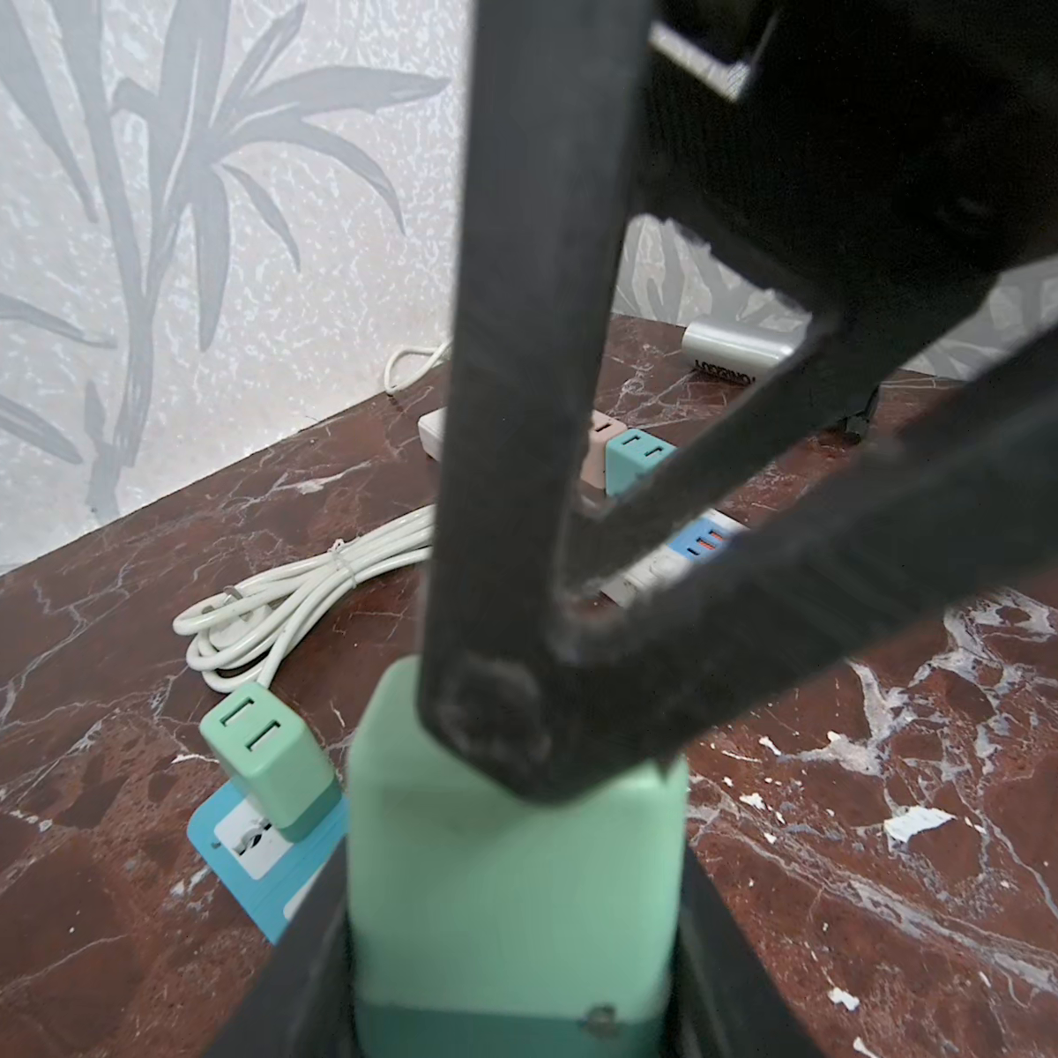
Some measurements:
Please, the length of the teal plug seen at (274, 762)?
Judging from the image, the teal plug seen at (274, 762) is about 5.8 cm long.
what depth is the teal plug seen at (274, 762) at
The teal plug seen at (274, 762) lies at roughly 21.1 cm from the camera.
